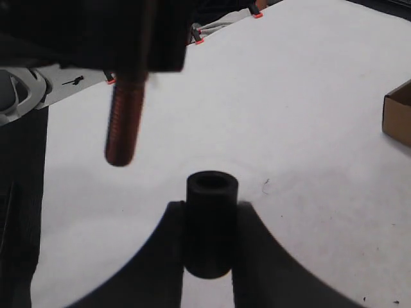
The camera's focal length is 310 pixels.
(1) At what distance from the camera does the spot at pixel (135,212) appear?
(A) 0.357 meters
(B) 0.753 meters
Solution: (A) 0.357 meters
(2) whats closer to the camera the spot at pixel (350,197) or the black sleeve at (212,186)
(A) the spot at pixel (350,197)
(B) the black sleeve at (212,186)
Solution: (B) the black sleeve at (212,186)
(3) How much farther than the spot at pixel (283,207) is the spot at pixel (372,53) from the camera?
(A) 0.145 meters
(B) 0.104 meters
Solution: (A) 0.145 meters
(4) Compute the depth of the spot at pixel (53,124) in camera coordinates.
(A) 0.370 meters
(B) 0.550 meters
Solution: (B) 0.550 meters
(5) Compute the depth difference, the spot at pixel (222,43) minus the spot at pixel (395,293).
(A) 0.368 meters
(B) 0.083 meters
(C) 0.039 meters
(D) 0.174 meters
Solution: (A) 0.368 meters
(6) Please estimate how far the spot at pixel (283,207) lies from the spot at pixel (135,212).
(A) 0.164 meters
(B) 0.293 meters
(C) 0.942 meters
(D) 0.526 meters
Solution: (A) 0.164 meters
